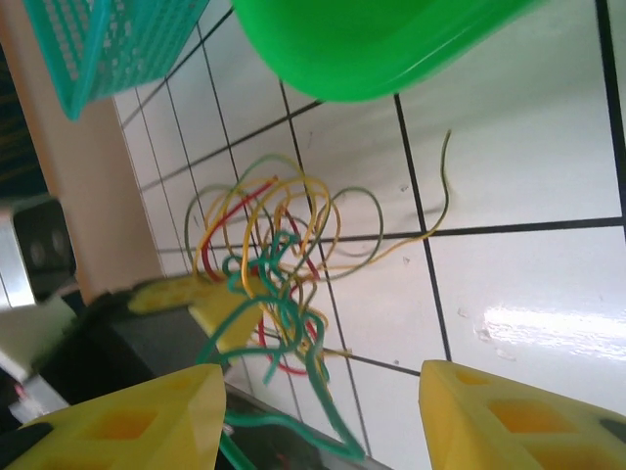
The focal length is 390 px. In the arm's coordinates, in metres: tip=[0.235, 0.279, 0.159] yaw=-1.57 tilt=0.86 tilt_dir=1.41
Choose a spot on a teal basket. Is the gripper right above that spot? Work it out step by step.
Teal basket: at (105, 48)
Going straight down, the gripper lands at: (553, 237)
Error right in the image ≈ -0.288 m
Error up in the image ≈ 0.106 m
Image right, in the arm's axes = (cos(yaw), sin(yaw)) = (cos(-1.57), sin(-1.57)) = (0.001, -1.000)
Image up, in the arm's axes = (-sin(yaw), cos(yaw)) = (1.000, 0.001)
Move = error right · image right + error up · image up = -0.288 · (0.001, -1.000) + 0.106 · (1.000, 0.001) = (0.106, 0.288) m
Goal = tip + move = (0.235, 0.279) + (0.106, 0.288) = (0.341, 0.567) m
Length of the move = √(0.106² + 0.288²) = 0.307 m
Lined up (within 0.02 m)? 0.307 ≥ 0.02, so no
